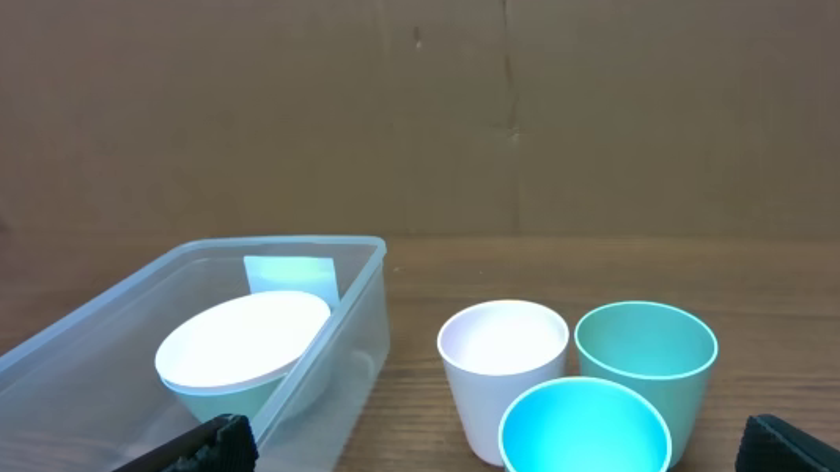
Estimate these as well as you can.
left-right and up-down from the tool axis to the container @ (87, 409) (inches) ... left 10.4, then down 6.1
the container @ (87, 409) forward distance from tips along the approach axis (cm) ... 18.5
